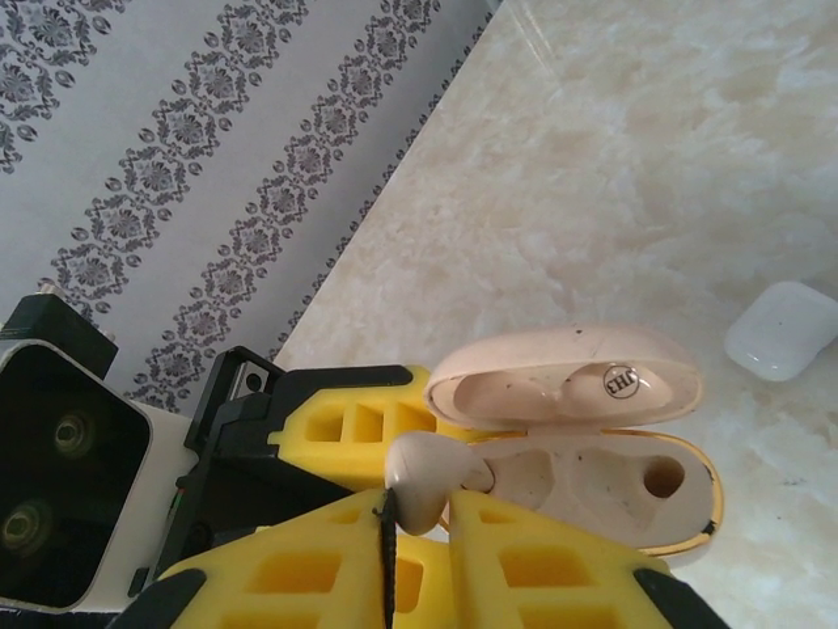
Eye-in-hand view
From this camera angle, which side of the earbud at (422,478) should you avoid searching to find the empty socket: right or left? Left
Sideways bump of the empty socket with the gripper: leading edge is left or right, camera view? Right
